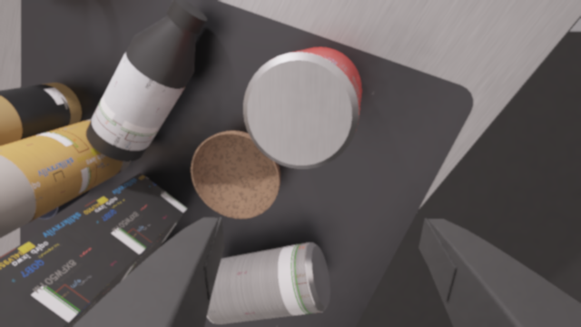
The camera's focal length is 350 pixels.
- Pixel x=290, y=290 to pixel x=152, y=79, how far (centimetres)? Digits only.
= 22.0
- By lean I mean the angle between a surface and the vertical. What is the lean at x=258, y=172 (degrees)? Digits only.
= 90
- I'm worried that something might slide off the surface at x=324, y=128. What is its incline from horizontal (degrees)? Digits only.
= 0
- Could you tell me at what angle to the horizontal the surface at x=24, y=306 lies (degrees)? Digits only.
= 90
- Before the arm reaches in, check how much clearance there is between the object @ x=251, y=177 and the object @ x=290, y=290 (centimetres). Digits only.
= 4.3
